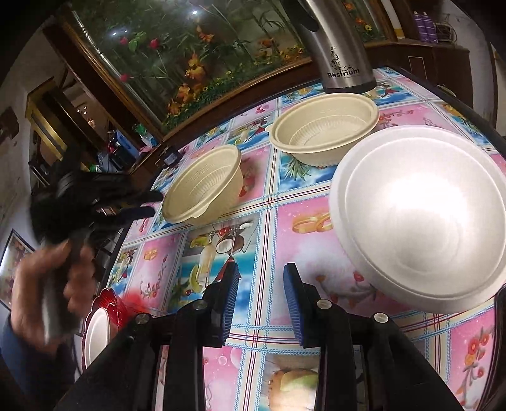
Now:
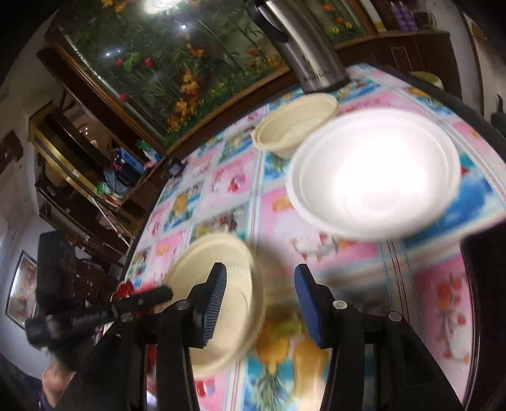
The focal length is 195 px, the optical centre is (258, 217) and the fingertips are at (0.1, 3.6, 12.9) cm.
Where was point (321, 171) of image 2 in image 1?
[368, 188]
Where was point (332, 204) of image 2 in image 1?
[374, 233]
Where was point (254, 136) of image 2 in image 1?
[272, 132]
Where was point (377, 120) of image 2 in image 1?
[432, 139]
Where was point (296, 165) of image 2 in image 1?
[343, 174]
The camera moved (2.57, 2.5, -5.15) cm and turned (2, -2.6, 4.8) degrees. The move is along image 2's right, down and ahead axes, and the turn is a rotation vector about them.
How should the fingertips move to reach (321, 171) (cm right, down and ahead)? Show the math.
In image 1: (368, 188)
Lens distortion: too large to triangulate
Depth ~ 18.6 cm
Right of the camera ~ 6.4 cm
Down from the camera ~ -4.7 cm
From the fingertips = (right, down, depth) - fingertips = (6.4, -4.7, 18.6) - (0.1, 3.6, 12.9) = (6.3, -8.3, 5.7) cm
If I closed now, would that point be between the fingertips? no
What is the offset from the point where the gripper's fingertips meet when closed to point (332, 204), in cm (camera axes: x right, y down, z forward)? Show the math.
In image 1: (374, 233)
Lens distortion: too large to triangulate
Depth ~ 18.4 cm
Right of the camera ~ 7.4 cm
Down from the camera ~ -1.3 cm
From the fingertips = (right, down, depth) - fingertips = (7.4, -1.3, 18.4) - (0.1, 3.6, 12.9) = (7.3, -4.9, 5.5) cm
If I closed now, would that point be between the fingertips? no
